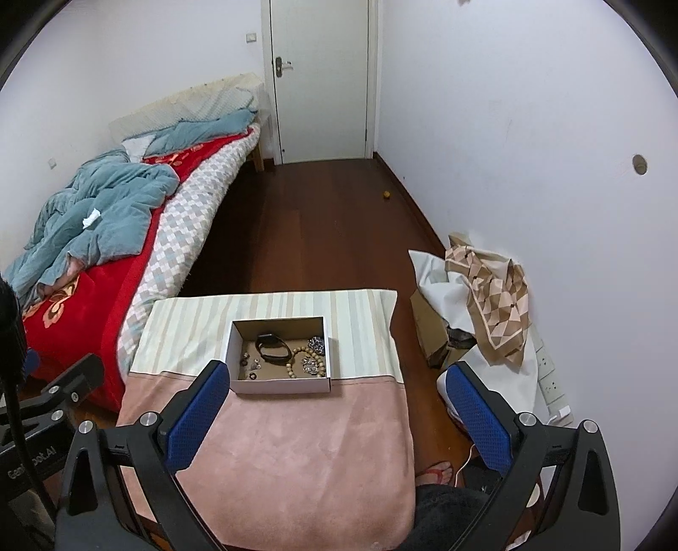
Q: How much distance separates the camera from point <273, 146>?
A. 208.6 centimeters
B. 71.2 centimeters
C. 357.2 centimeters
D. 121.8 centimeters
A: A
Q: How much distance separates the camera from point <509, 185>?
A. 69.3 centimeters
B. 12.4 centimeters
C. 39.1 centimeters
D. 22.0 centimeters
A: A
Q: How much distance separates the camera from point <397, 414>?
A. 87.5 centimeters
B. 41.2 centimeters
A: B
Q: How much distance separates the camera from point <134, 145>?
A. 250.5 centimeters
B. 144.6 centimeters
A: B
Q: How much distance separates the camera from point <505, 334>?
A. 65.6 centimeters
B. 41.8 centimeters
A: A
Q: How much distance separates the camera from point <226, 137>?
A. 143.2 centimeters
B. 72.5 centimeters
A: A
